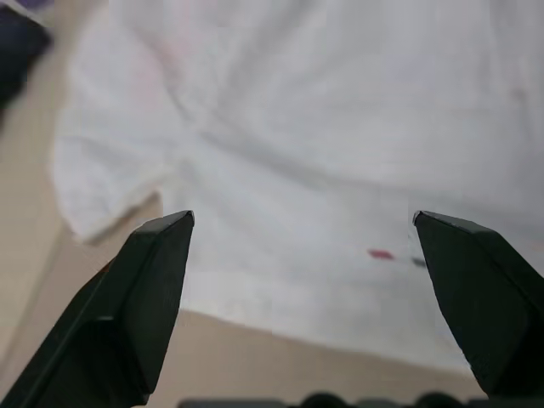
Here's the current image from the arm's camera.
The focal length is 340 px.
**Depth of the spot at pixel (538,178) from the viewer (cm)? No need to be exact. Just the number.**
17

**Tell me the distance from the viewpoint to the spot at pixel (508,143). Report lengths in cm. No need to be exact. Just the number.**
18

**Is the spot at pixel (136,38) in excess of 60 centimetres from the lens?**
No.

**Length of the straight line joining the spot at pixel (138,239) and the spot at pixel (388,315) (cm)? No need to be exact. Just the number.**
15

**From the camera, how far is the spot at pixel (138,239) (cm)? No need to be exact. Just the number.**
8

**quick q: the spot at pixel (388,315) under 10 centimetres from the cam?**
No.

